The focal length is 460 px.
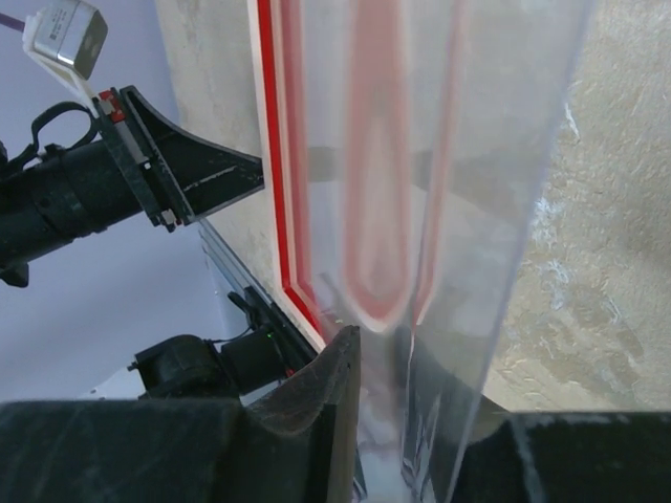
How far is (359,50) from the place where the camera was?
237 millimetres

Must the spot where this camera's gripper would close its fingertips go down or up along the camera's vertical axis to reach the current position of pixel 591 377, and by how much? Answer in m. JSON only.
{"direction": "down", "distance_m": 0.022}

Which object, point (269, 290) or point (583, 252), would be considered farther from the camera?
point (269, 290)

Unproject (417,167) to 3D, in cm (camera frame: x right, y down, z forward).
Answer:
(4.1, -4.2, 22.4)

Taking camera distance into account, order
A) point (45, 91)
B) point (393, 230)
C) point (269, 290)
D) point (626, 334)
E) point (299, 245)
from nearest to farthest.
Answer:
point (626, 334) → point (393, 230) → point (299, 245) → point (269, 290) → point (45, 91)

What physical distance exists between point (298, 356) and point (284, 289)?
0.11 metres

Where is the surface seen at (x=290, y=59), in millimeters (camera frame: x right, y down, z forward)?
(-28, -125, 302)

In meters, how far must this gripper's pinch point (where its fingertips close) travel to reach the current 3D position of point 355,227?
0.16

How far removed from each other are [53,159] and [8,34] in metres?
0.32

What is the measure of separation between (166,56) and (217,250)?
271mm

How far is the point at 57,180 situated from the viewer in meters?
0.32

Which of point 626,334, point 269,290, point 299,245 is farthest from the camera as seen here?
point 269,290

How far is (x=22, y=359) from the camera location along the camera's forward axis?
2.303 feet

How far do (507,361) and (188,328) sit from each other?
0.70 m

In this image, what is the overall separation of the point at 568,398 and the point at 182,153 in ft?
0.95

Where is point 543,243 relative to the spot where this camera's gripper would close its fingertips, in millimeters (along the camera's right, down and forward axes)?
(68, -31, 24)

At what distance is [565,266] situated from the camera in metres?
0.17

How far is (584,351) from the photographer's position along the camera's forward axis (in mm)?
168

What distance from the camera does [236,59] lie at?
0.39 metres

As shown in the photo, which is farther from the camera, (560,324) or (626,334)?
(560,324)

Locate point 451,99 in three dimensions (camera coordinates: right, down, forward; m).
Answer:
(0.049, -0.065, 0.189)

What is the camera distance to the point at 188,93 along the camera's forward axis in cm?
56.6

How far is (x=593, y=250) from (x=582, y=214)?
0.045 ft

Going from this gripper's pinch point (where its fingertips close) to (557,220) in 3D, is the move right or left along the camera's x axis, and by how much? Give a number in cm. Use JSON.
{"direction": "right", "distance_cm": 6.9}

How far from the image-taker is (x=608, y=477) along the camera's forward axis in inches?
1.11

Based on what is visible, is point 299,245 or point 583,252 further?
point 299,245

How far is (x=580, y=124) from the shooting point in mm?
143
